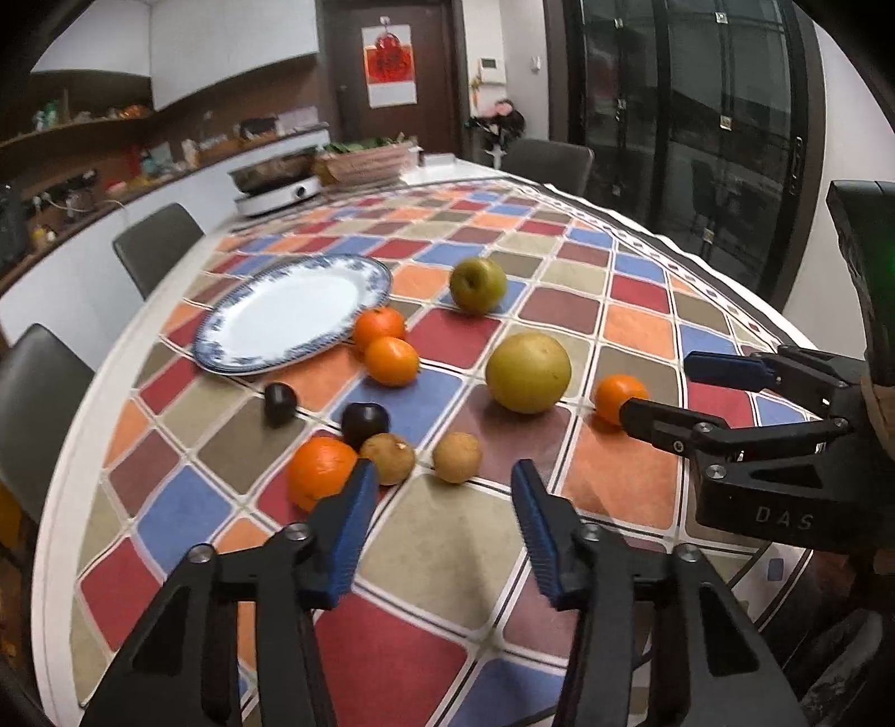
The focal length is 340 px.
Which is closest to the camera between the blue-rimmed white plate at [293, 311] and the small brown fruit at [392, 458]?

the small brown fruit

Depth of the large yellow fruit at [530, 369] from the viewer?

about 17.9cm

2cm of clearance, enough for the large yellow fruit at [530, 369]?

no

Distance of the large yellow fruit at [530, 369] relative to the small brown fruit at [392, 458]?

about 8.5cm

